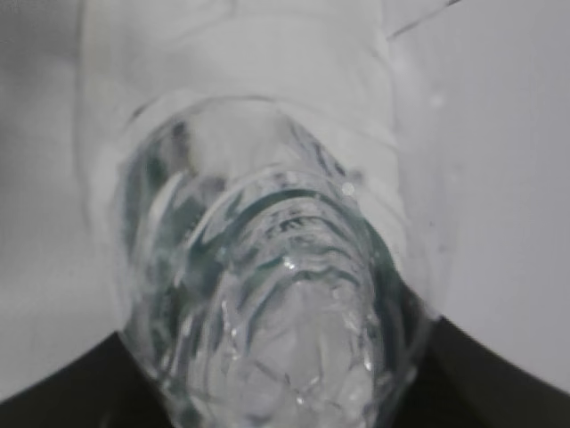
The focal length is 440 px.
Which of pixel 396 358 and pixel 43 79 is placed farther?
pixel 43 79

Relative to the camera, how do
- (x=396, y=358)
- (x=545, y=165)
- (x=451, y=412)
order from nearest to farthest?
(x=451, y=412)
(x=396, y=358)
(x=545, y=165)

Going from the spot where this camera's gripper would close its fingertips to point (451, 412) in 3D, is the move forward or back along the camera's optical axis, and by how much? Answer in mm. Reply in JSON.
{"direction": "back", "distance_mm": 59}

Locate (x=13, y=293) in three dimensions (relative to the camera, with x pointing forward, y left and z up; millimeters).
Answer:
(199, 123, -43)

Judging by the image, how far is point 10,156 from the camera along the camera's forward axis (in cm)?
20.7

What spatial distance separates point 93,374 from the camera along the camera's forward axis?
72 millimetres

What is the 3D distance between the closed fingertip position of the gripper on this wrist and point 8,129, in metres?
0.167

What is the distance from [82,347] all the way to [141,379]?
0.169 metres

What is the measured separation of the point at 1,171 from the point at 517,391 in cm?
21.9

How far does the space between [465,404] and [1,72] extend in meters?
0.238

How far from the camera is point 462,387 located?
0.065m

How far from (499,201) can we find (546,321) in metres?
0.114

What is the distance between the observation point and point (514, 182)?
401mm

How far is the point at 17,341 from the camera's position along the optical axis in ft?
0.637

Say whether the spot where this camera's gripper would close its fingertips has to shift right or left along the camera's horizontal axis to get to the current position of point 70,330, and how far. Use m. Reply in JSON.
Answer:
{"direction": "left", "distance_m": 0.103}

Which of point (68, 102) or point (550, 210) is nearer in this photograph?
point (68, 102)

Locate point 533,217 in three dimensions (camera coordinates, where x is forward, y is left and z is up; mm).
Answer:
(396, -221, -17)

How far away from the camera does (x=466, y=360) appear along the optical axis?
0.074 m

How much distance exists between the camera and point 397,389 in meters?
0.092

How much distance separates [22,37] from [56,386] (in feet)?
0.701

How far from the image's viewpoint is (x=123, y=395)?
2.61 inches

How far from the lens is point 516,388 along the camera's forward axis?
0.214 feet

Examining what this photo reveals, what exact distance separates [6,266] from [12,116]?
7.1cm

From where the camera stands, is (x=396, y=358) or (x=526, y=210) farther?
(x=526, y=210)

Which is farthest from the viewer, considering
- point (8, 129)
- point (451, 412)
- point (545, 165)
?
point (545, 165)

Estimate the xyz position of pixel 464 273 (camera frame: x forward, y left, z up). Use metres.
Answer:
(0.436, -0.176, -0.075)

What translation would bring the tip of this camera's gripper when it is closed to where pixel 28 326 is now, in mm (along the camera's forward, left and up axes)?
(79, 116, -33)
